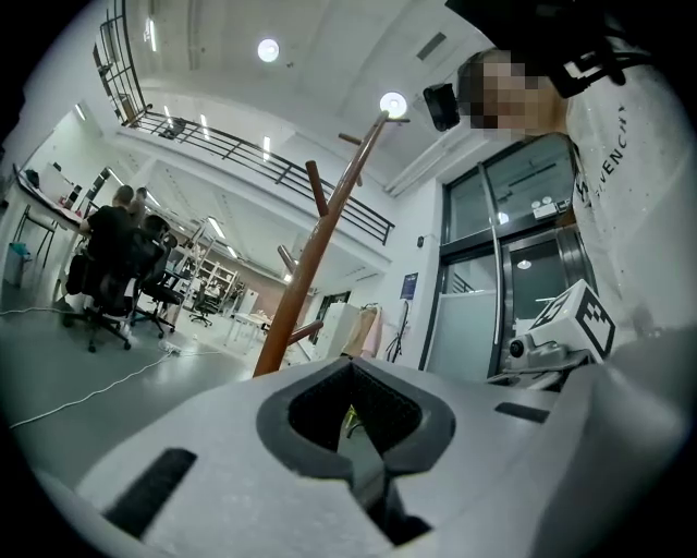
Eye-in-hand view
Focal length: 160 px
**Question:** What depth would a depth sensor at the camera report for the surface at <345, 258> (feet)? Digits only.
**Answer:** 12.0

**Question:** Of the surface at <486, 172> and the surface at <335, 125>, which has the smaller depth?
**Answer:** surface at <486, 172>

**Question:** Which is farther from the spot the photo was taken from, the surface at <437, 197> or the surface at <375, 170>?
**Answer:** surface at <375, 170>

**Question:** In this picture, how far from the camera is the surface at <364, 222> (feet)? Digits only.
**Answer:** 11.8

**Question:** The surface at <214, 199> is how far from the camera (feet)? Digits only.
**Answer:** 10.1

**Question:** Straight-line distance, the surface at <335, 125> to the surface at <486, 172> (feet)? Digits only.
**Answer:** 11.4

